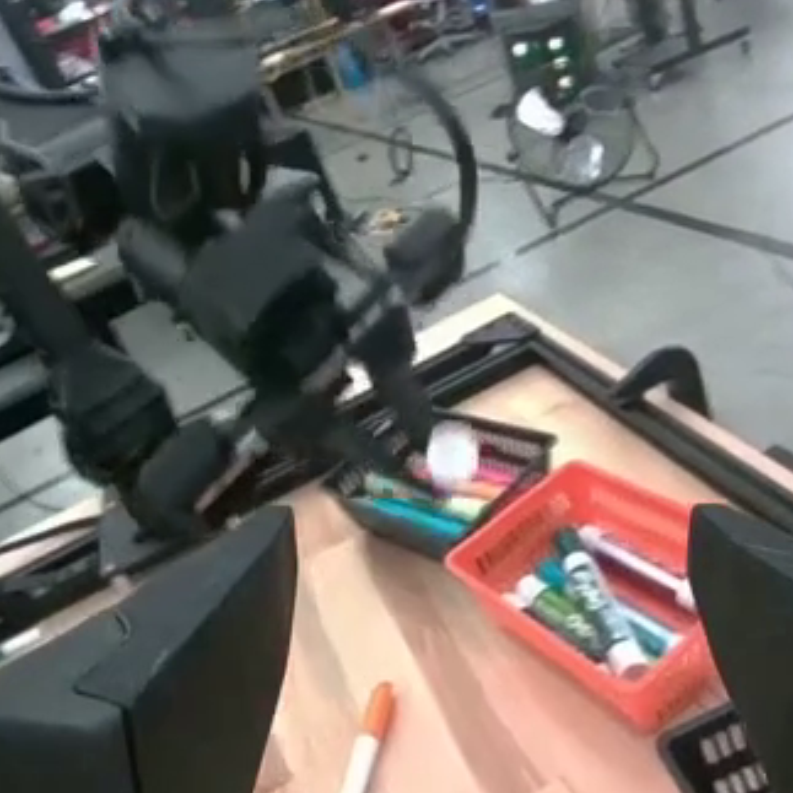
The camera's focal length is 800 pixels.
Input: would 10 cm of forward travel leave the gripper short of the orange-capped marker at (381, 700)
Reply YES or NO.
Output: YES
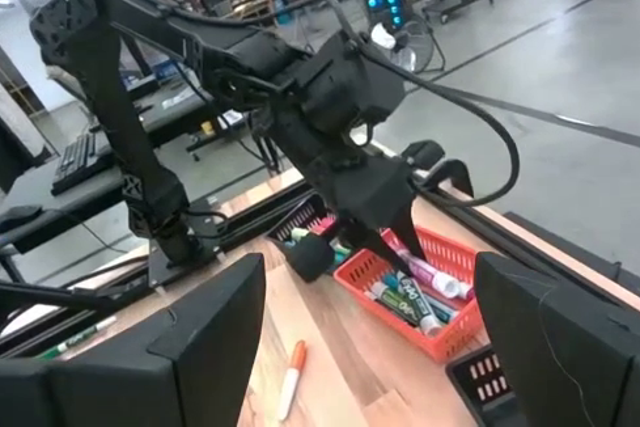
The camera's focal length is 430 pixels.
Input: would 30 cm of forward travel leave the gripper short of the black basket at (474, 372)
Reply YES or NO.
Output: NO
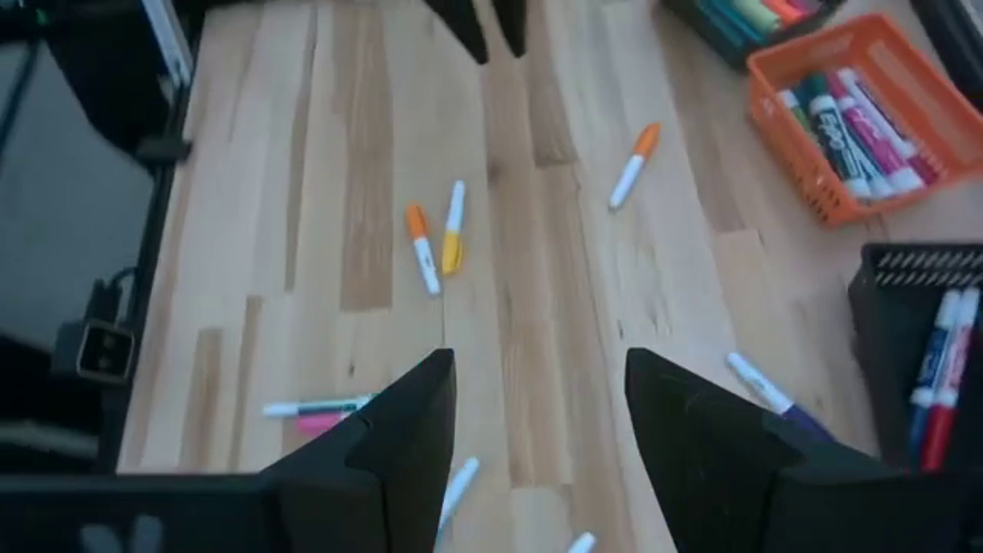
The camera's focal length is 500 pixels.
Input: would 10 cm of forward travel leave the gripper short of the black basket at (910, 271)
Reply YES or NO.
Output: YES
